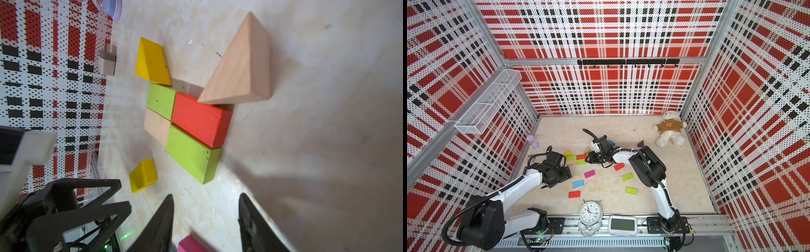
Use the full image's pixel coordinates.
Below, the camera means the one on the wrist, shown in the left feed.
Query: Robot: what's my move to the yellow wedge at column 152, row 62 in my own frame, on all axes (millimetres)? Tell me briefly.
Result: 59mm to the left, 74mm up and 113mm forward from the fingertips.
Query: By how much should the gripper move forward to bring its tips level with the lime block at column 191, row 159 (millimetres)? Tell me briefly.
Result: Around 38mm forward.
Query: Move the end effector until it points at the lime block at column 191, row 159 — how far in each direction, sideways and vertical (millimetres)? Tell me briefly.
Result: Adjust 11mm to the left and 5mm up.
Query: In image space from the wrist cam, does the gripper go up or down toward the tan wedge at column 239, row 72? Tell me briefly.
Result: Up, toward the tan wedge at column 239, row 72.
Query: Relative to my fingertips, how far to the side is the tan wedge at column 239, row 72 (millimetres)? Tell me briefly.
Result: Estimate: 20mm to the right.
